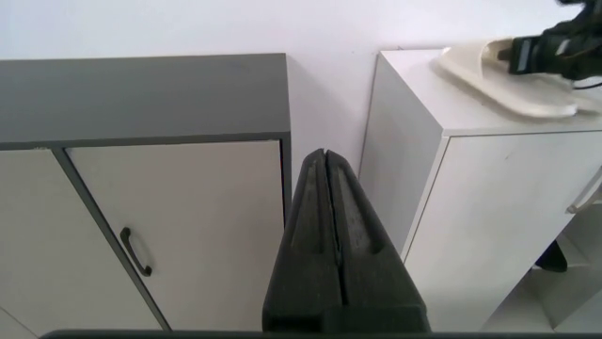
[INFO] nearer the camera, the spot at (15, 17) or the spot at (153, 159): the spot at (153, 159)
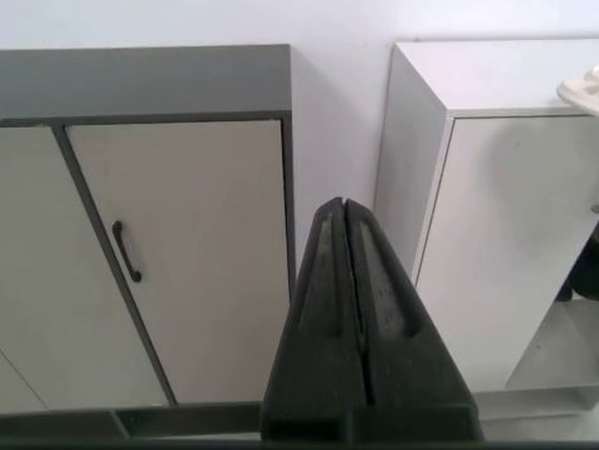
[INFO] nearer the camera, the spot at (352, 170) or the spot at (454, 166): the spot at (454, 166)
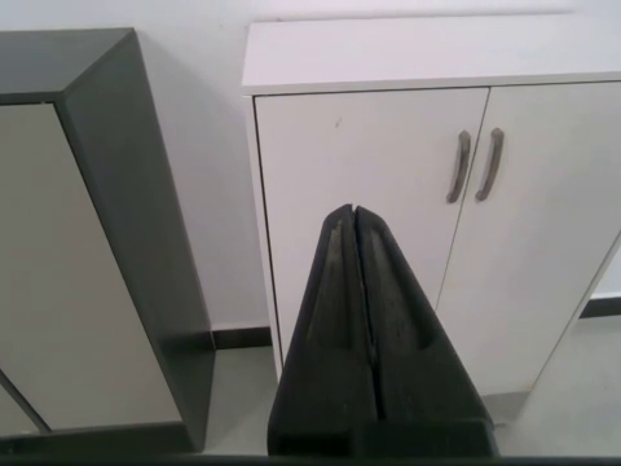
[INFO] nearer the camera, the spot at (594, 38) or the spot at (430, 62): the spot at (430, 62)
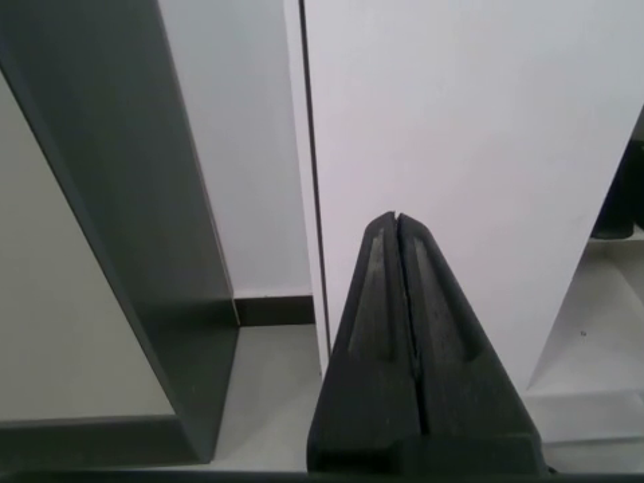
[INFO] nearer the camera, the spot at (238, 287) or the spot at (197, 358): the spot at (197, 358)
